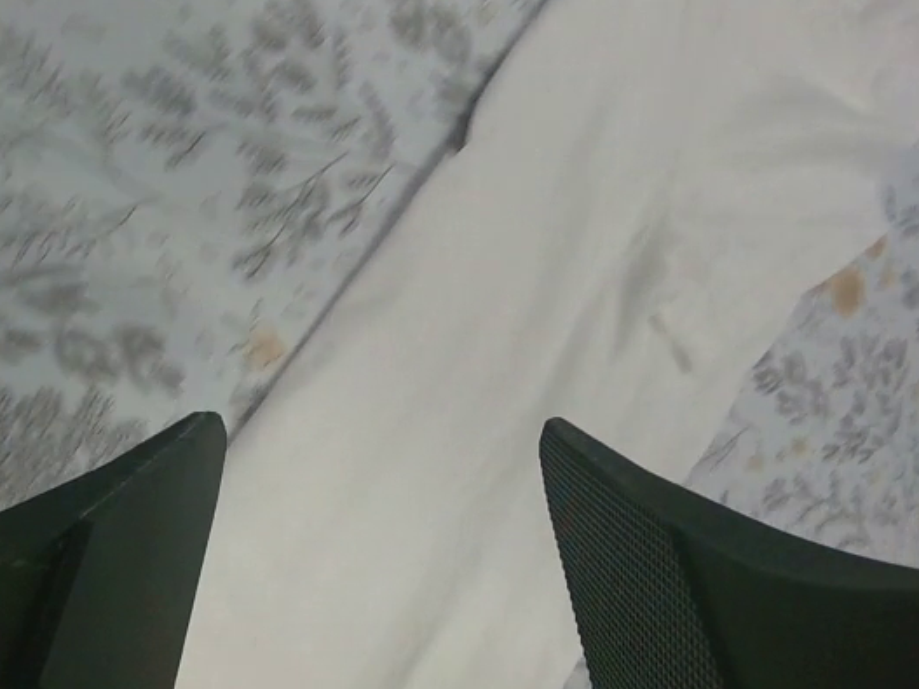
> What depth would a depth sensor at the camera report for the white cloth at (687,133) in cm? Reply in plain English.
Roughly 34.2 centimetres.
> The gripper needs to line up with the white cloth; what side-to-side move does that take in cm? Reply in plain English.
15.4 centimetres to the right, roughly.
